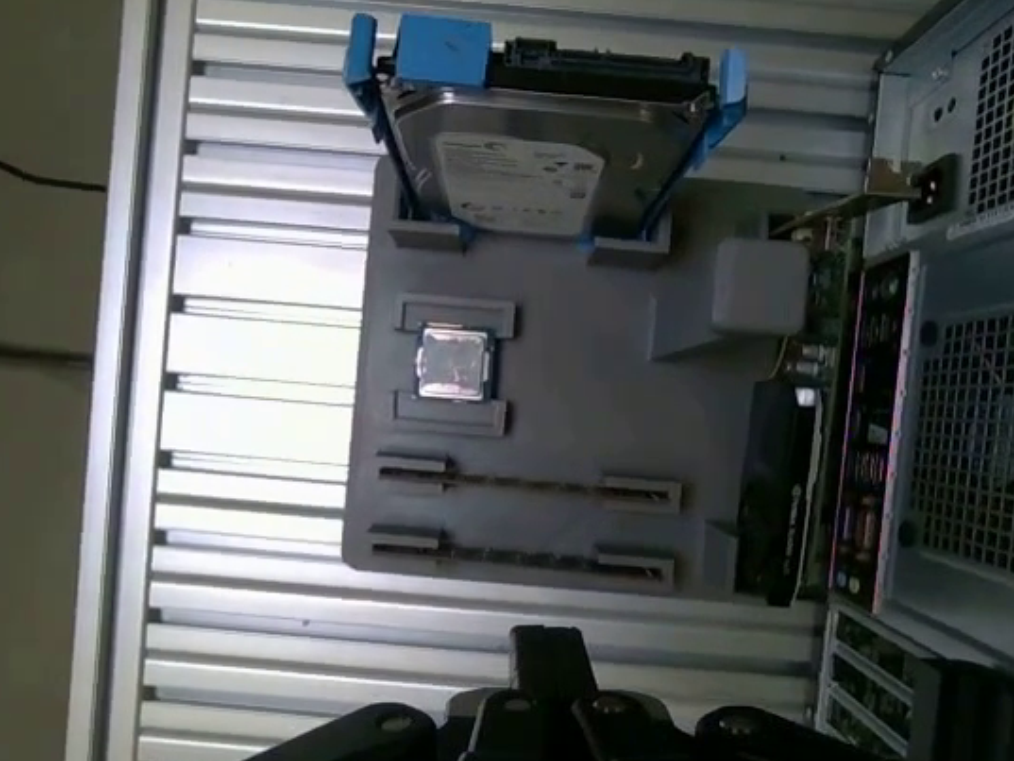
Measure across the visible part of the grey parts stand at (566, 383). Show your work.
Real size ≈ 16.6 cm
Edge pixels: (549, 584), (578, 247)
Apparent size = √((578 − 549)² + (584 − 247)²) = 338 px
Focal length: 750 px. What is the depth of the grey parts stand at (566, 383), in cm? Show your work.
Depth = focal length × real size ÷ apparent size = 750 × 16.6 ÷ 338 = 36.8 cm
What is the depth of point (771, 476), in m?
0.311
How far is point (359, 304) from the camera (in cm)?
37.2
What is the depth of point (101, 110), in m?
1.186
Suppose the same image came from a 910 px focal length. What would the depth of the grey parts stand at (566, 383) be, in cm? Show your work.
Depth = focal length × real size ÷ apparent size = 910 × 16.6 ÷ 338 = 44.7 cm
